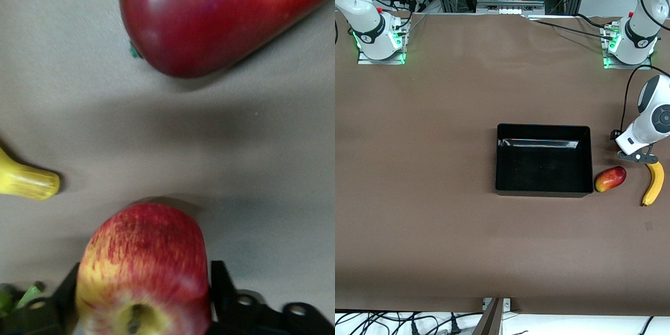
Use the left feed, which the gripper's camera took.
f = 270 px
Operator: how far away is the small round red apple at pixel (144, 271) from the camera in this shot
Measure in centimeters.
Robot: 10.9 centimeters
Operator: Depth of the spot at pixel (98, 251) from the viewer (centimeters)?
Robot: 11.9 centimeters
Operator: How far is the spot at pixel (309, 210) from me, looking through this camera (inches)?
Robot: 6.2 inches
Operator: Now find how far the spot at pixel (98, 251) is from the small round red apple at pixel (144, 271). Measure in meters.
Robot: 0.024 meters
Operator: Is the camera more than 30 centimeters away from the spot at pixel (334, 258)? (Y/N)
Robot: N
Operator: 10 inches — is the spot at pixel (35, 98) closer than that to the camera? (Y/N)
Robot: Y
